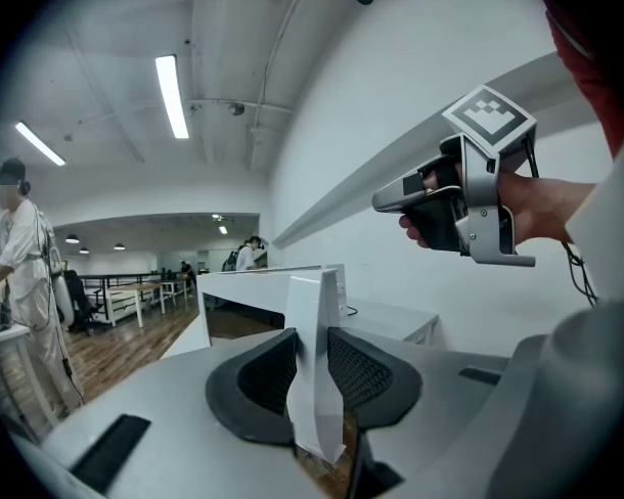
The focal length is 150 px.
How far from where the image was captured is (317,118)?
1.081 m

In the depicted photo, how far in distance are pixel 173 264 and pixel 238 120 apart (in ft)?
15.469

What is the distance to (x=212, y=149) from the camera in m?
2.180

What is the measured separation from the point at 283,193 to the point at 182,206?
80.36 inches

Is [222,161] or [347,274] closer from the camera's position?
[347,274]

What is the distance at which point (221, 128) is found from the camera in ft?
6.035

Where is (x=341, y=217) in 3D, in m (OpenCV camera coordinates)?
(0.219, -0.244, 1.140)

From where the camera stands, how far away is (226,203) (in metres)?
2.669

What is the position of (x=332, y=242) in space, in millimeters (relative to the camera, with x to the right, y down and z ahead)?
(172, -55, 1260)

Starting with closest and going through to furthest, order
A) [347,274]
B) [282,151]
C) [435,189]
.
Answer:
[435,189] < [347,274] < [282,151]

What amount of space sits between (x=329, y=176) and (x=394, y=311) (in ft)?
2.896

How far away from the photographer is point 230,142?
2.197 m

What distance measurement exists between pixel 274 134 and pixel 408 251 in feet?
8.074

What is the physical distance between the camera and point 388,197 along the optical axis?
163 millimetres

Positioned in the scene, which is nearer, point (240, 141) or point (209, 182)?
point (240, 141)

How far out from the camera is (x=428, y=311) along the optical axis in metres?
0.550

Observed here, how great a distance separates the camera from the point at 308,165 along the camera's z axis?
127.2 centimetres

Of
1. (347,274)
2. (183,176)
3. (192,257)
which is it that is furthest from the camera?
(192,257)

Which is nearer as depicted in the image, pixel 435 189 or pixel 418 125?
pixel 435 189

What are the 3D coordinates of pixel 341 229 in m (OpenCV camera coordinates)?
(0.220, -0.152, 1.151)

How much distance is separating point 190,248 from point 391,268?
536.3 centimetres

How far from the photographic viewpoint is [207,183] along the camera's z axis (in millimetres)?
2529

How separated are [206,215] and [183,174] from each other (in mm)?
972
